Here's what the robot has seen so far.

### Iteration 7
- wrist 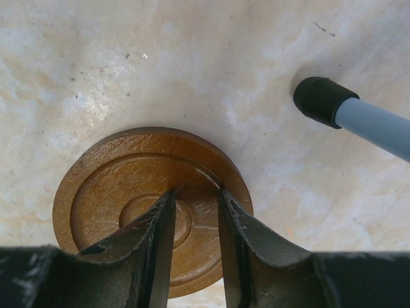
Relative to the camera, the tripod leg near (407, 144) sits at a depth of 10 centimeters.
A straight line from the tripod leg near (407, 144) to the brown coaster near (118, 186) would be 13 centimeters long.

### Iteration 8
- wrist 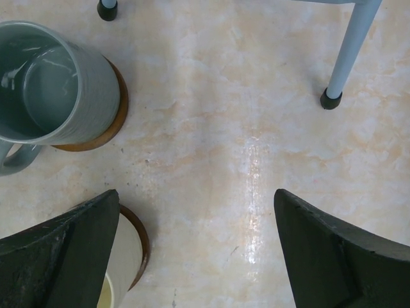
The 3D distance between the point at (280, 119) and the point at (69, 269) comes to 26 centimeters.
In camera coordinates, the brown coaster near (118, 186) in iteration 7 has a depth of 15 centimeters.
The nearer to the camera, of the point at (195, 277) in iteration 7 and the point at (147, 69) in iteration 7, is the point at (147, 69) in iteration 7.

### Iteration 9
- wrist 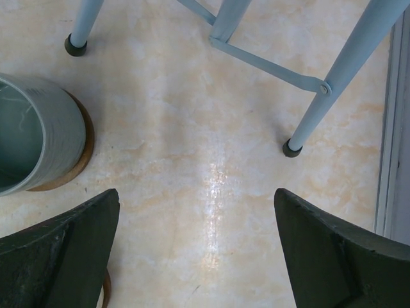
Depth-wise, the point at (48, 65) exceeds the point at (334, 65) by 13 centimeters.
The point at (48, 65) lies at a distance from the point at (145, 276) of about 25 centimeters.

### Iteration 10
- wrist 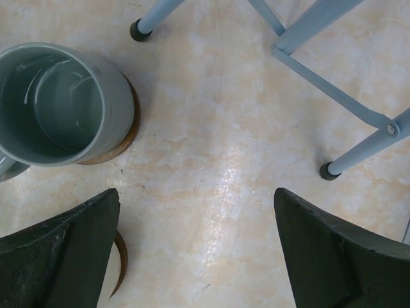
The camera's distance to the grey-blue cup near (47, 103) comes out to 27 centimeters.
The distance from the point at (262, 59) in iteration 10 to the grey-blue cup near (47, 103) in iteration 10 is 23 centimeters.
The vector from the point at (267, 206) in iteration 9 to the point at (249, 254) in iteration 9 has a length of 6 centimeters.
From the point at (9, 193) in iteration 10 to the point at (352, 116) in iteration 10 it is 39 centimeters.
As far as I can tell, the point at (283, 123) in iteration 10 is 31 centimeters from the camera.
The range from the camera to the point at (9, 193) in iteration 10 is 30 centimeters.
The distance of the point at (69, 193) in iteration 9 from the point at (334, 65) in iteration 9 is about 27 centimeters.
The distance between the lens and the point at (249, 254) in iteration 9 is 32 centimeters.
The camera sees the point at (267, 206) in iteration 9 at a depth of 32 centimeters.
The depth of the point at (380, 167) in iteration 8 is 30 centimeters.
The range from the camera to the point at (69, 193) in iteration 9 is 29 centimeters.
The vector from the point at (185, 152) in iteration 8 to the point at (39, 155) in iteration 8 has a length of 16 centimeters.
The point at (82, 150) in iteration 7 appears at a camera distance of 14 centimeters.
